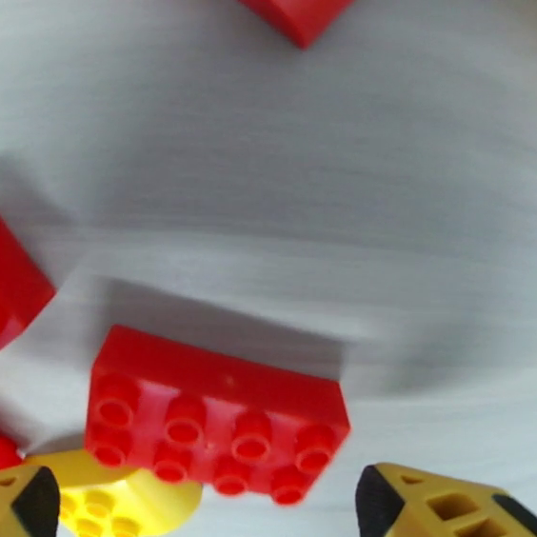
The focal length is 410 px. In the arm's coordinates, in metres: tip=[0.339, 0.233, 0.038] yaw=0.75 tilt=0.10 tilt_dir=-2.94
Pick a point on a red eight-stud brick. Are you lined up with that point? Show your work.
Red eight-stud brick: pixel (218, 413)
Spot straight below the gripper: (224, 478)
Gap right in the image ≈ -0.002 m
Gap up in the image ≈ 0.020 m
Image right, in the arm's axes = (cos(yaw), sin(yaw)) = (cos(0.75), sin(0.75)) = (0.732, 0.682)
Image up, in the arm's axes = (-sin(yaw), cos(yaw)) = (-0.682, 0.732)
Move = gap right × image right + gap up × image up = -0.002 × (0.732, 0.682) + 0.020 × (-0.682, 0.732) = (-0.015, 0.013) m
Goal = tip + move = (0.339, 0.233) + (-0.015, 0.013) = (0.324, 0.246) m
Length of the move = √((-0.015)² + 0.013²) = 0.01985 m
Lined up (within 0.02 m)? 0.01985 < 0.02, so yes
